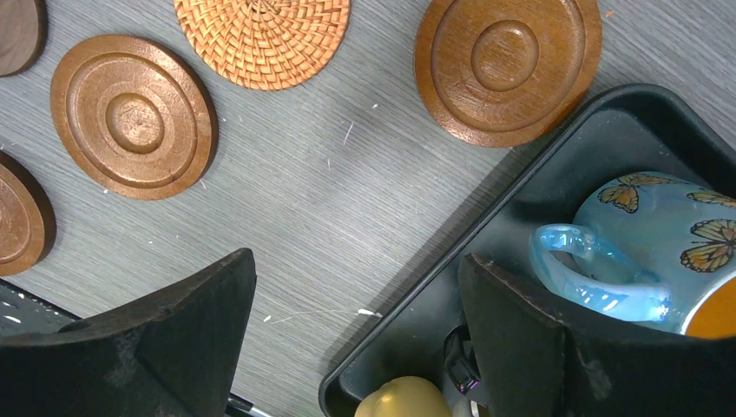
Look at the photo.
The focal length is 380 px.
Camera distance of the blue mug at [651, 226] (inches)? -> 7.8 inches
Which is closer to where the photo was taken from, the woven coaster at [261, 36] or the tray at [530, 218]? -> The woven coaster
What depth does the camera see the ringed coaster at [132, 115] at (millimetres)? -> 252 millimetres
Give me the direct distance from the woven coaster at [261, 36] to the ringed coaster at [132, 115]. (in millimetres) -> 105 millimetres
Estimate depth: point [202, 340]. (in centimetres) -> 10.1 centimetres
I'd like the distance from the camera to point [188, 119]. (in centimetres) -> 24.8 centimetres
